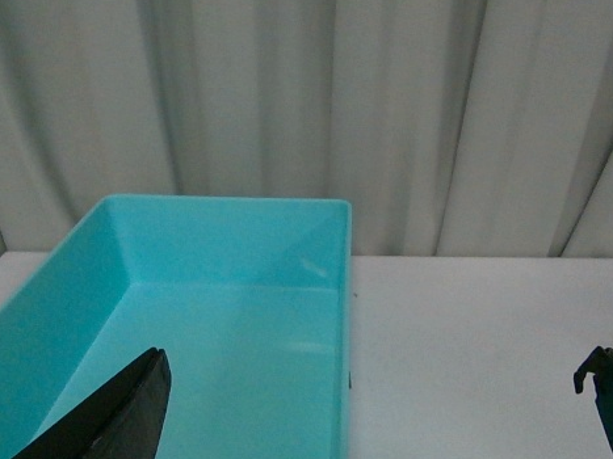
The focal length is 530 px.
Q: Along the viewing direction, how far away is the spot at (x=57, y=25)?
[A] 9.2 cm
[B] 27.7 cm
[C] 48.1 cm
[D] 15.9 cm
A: C
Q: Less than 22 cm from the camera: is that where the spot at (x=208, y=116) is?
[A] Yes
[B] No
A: B
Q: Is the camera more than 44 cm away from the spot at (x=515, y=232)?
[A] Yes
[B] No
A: A
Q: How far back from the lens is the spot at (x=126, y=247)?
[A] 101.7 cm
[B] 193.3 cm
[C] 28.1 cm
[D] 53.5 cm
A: D
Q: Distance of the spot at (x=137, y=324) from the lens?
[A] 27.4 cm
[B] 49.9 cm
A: B
